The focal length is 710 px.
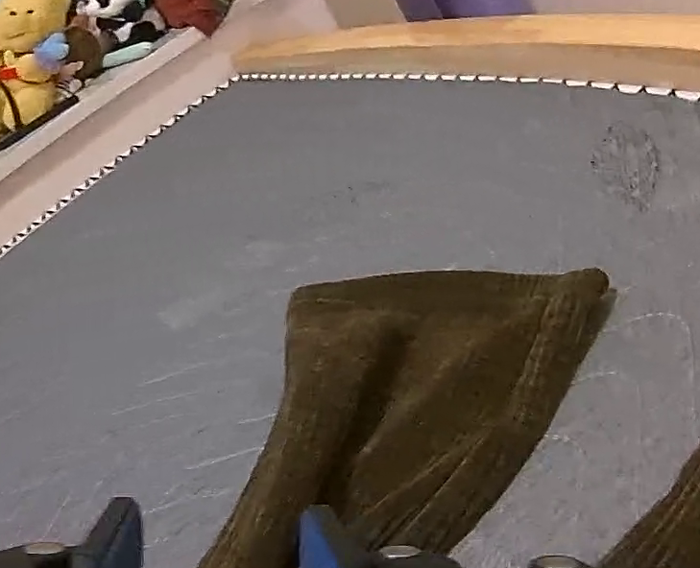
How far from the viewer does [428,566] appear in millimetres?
92

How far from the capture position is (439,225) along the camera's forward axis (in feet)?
1.81

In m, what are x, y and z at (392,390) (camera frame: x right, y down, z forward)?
(0.026, 0.063, 0.421)

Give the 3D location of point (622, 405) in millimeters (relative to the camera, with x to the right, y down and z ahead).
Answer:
(139, 57, 338)

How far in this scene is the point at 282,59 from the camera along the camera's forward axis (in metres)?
1.14

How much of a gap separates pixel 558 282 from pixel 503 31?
0.41m

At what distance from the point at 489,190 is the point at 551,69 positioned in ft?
0.65

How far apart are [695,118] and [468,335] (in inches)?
10.35

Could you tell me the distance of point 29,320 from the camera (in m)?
0.85

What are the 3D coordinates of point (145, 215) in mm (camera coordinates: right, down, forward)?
(-273, -96, 936)

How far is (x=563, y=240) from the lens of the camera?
0.46m

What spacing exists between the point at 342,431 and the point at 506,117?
38.2 cm

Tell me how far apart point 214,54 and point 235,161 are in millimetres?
470

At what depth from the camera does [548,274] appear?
0.45 m

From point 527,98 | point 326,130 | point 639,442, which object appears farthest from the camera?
point 326,130

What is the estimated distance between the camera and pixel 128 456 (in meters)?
0.51

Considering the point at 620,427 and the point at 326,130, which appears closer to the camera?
the point at 620,427

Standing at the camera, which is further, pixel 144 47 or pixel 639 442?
pixel 144 47

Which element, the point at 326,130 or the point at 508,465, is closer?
the point at 508,465

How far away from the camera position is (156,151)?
1175 mm

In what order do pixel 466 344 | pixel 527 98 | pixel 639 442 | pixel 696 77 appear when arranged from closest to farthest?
1. pixel 639 442
2. pixel 466 344
3. pixel 696 77
4. pixel 527 98

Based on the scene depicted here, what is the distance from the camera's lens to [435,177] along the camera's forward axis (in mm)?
623

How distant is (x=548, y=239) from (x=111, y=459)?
1.188 ft
